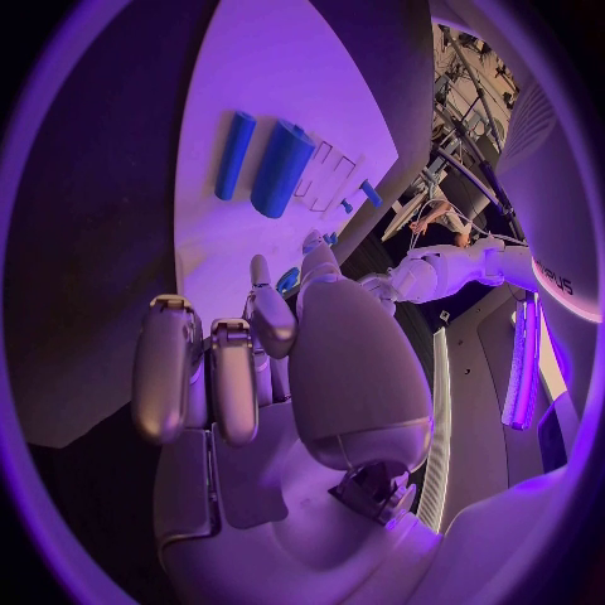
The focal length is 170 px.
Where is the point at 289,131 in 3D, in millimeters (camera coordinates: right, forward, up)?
(-6, 93, 92)

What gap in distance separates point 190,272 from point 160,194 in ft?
0.278

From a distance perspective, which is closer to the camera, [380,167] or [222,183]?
[222,183]

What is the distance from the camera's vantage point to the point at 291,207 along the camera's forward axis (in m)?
0.196

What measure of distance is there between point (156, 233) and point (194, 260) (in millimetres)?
51

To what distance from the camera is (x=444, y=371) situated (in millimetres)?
1892

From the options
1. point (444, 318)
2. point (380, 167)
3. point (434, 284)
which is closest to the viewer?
point (380, 167)

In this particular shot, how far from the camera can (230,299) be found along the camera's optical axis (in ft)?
0.882

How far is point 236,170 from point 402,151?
0.371 m

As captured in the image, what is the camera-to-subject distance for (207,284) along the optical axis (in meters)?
0.194

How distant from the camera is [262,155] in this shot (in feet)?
0.375

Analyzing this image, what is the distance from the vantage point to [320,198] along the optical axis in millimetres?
187

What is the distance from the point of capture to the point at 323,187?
6.86 inches

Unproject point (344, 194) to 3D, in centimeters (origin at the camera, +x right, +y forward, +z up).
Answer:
(7.6, 24.7, 13.8)

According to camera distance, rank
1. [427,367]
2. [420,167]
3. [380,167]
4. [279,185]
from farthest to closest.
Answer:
[427,367] > [420,167] > [380,167] > [279,185]

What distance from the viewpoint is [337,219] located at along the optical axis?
12.59 inches

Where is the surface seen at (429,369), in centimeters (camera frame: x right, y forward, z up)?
(182.7, 186.9, -76.1)

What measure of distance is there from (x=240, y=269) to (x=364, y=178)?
0.238 m

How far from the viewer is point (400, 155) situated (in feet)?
0.918

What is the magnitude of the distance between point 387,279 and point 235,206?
1.317ft

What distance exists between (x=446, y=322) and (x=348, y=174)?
3.417m

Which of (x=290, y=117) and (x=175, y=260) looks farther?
(x=175, y=260)

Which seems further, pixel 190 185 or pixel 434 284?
pixel 434 284
